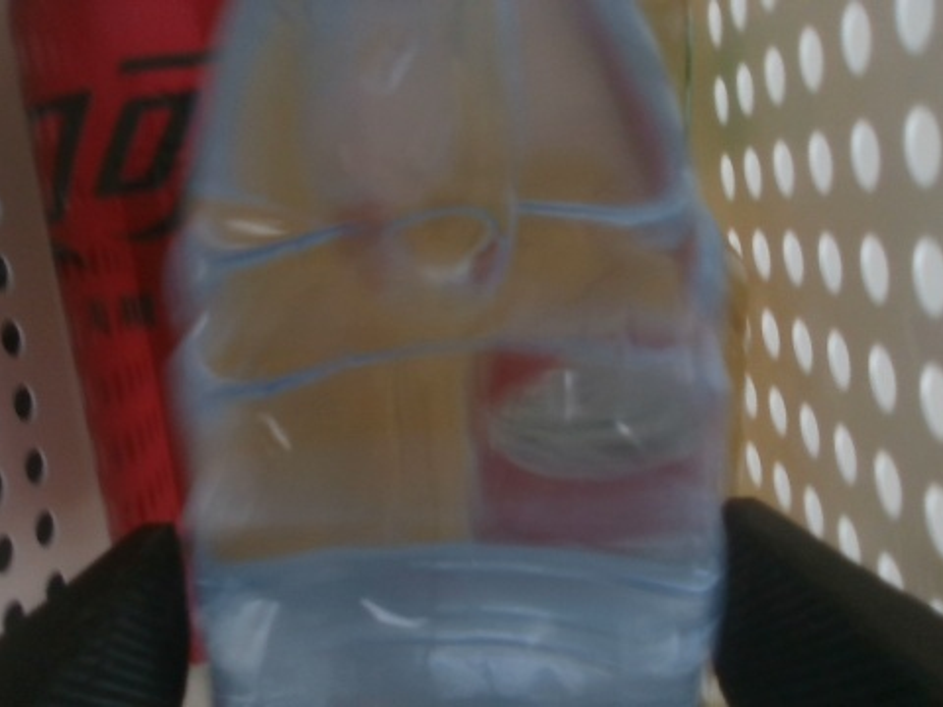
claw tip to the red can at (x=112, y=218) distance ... 0.130 metres
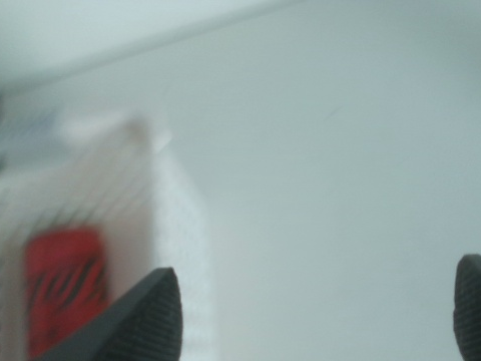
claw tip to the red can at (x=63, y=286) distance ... 0.292 metres
